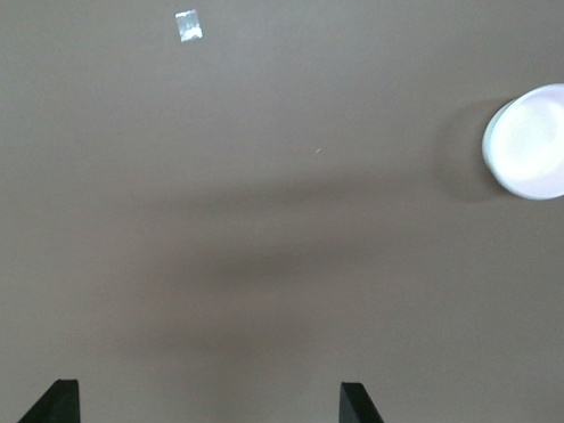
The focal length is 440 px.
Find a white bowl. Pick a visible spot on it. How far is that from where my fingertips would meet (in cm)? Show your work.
Where the fingertips would meet: at (211, 390), depth ≈ 16.4 cm
White bowl: at (540, 145), depth ≈ 50.6 cm
Forward = object depth - fingertip depth = 50.6 - 16.4 = 34.2 cm
Right of the fingertips ≈ 35.9 cm
Down from the fingertips ≈ -15.3 cm
Total distance = √(forward² + right² + down²) = √(34.2² + 35.9² + (-15.3)²) = 51.9 cm
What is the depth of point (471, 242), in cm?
54.7
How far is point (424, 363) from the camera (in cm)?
59.9
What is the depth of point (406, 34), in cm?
48.3
